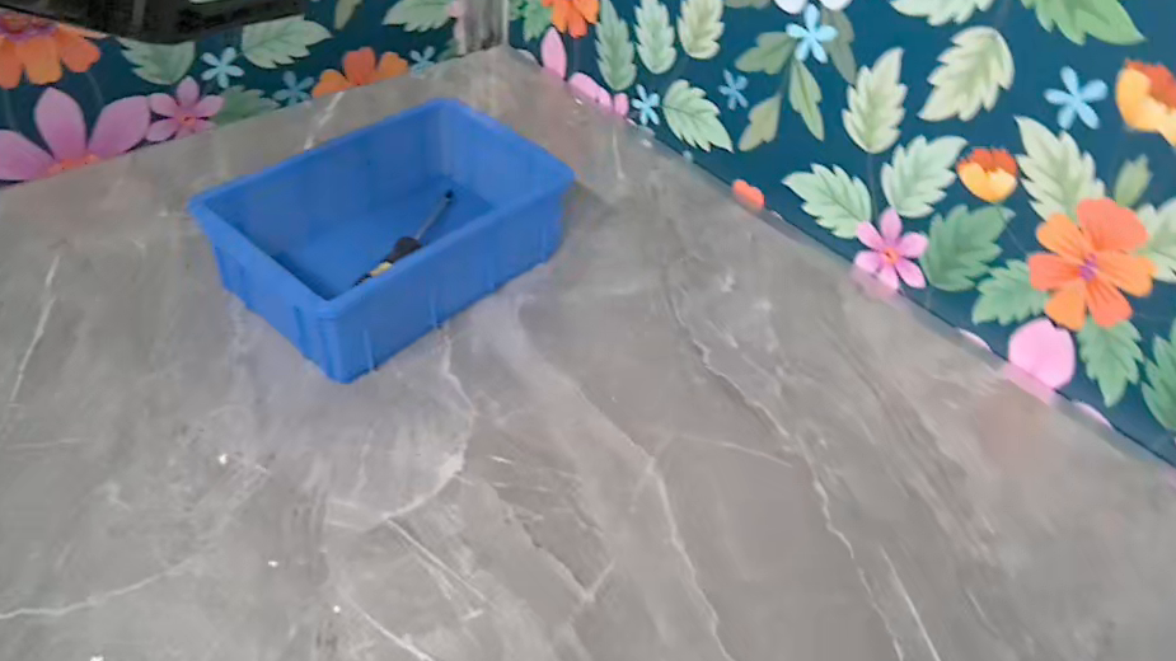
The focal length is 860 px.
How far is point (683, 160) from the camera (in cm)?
72.6
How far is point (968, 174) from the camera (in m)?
0.559
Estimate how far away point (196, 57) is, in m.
0.688
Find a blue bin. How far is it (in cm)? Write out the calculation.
Position in the image: (304, 223)
Edge pixels: (243, 301), (555, 159)
Span in the image = √((555 − 243)² + (301 − 159)²) = 343 px
Physical span ≈ 20.3 cm
Distance = focal length × physical span / span in the image = 860 × 20.3 / 343 = 50.9 cm
